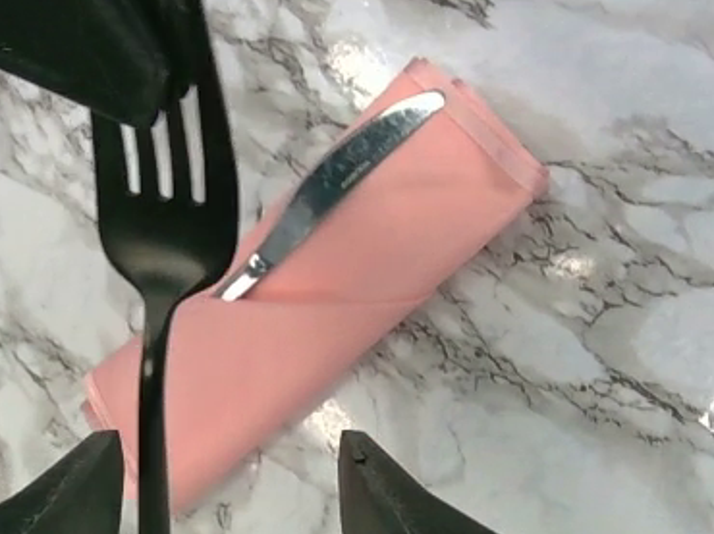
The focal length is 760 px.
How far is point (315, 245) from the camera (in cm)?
35.4
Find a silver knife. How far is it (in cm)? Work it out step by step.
Position in the image: (384, 132)
Opposite edges: (216, 294), (426, 90)
Apparent size = sqrt((426 - 216)^2 + (294 - 90)^2) = 293 px
Physical size ≈ 13.5 cm
Distance = focal length * physical size / apparent size = 760 * 13.5 / 293 = 35.0 cm
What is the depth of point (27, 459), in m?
0.445
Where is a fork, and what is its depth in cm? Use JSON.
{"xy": [170, 243], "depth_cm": 13.5}
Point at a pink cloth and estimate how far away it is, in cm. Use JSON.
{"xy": [257, 359], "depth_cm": 35.7}
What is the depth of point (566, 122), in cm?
32.0
